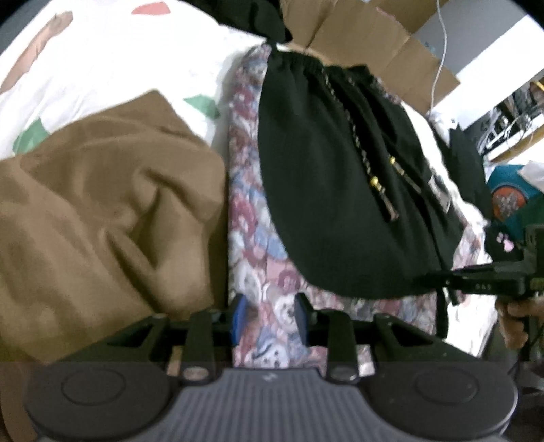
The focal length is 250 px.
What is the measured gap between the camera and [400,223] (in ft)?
1.065

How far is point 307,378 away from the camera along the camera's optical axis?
57mm

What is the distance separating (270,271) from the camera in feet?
0.681

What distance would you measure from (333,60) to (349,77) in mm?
198

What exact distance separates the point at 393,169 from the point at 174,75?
36.0 cm

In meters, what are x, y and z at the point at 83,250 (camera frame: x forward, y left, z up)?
(0.119, 0.111, -0.006)

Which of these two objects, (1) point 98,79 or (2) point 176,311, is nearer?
(2) point 176,311

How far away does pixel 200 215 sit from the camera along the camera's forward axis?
19.7 cm

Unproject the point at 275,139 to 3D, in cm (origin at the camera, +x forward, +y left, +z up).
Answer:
(27.7, -0.6, 11.7)

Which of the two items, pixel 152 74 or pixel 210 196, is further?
pixel 152 74

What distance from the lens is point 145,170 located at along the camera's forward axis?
6.97 inches

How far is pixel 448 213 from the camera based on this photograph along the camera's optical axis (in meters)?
0.407

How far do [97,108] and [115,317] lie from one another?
9.75 inches

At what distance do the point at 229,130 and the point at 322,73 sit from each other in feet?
0.905

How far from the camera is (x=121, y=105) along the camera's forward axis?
22.1cm

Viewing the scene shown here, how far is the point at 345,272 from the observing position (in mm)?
251

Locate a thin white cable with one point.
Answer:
(442, 61)

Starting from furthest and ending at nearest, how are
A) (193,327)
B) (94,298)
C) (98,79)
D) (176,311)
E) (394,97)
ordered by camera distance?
(394,97) → (98,79) → (176,311) → (94,298) → (193,327)

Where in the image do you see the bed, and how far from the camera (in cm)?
(119,50), 22.8 cm
